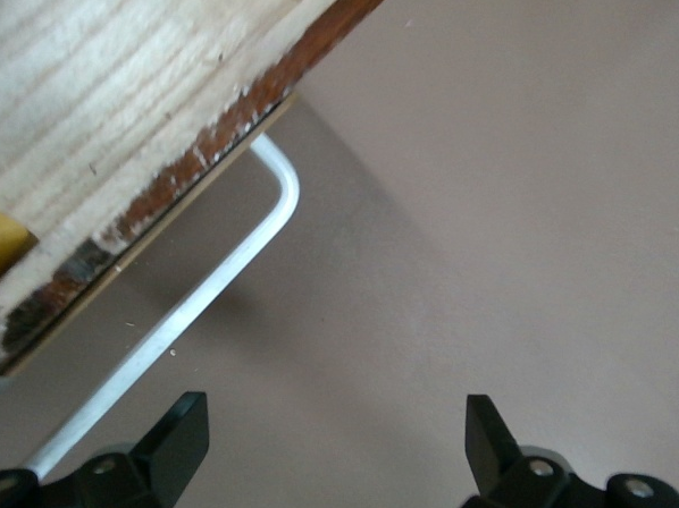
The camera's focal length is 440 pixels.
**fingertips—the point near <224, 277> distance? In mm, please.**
Distance is 170 mm.

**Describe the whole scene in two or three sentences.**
A worn wooden board or tabletop with a chipped brown edge fills the upper left, with a bit of something yellow at the left side of the picture. Below it, a bent pale metal rod runs diagonally over a plain greyish-brown surface. Two black gripper fingers with metal screws reach in from the bottom.

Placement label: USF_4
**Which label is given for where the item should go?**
The item should go to USF_4.

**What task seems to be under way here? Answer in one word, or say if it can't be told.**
Unclear

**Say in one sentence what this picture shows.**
It shows a robot gripper's black fingers near a bent metal rod and the worn edge of a piece of wood, above a plain greyish-brown surface.

